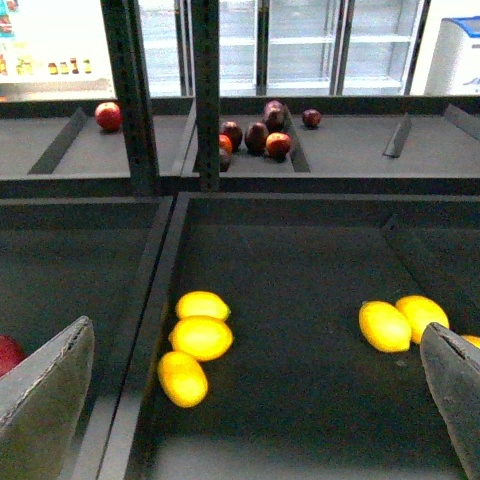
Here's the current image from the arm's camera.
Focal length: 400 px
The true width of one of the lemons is 8.4 centimeters.
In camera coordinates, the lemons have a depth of 57.1 centimeters.
